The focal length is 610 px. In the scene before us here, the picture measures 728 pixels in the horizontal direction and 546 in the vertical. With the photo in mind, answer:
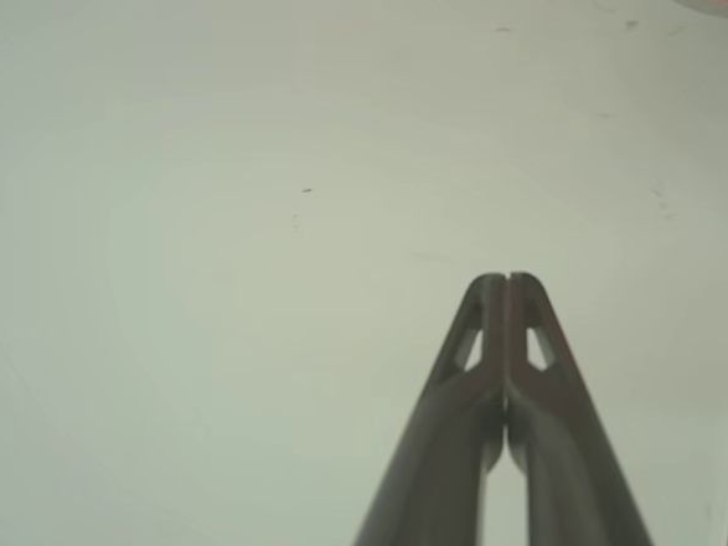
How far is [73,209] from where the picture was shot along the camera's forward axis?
0.693 m

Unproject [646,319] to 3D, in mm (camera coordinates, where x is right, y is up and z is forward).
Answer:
(331, -55, 655)

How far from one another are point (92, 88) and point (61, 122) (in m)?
0.048

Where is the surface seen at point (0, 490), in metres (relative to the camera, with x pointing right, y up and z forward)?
(-0.443, -0.272, 0.870)

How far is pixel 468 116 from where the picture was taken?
59.2 cm

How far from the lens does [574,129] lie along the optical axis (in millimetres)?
578

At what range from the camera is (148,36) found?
608 mm

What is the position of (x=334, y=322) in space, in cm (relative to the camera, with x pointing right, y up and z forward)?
(-3.0, -5.5, 71.5)

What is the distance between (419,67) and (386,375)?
35.8 cm

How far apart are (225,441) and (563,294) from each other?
45.7cm

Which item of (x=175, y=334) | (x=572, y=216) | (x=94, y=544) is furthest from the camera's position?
(x=94, y=544)

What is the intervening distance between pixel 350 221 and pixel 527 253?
0.636 feet

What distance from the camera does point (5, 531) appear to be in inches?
35.46

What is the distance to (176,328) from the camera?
0.743 meters

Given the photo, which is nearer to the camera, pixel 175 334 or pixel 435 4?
pixel 435 4

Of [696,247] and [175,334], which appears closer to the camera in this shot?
[696,247]

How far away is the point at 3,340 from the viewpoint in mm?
771

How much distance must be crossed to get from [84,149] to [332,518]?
1.756 ft

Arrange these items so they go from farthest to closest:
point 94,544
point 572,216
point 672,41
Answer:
point 94,544, point 572,216, point 672,41

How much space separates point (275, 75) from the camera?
60.7 cm

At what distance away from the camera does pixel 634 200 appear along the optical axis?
0.597m

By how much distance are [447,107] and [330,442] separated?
44.4cm

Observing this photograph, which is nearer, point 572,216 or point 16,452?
point 572,216
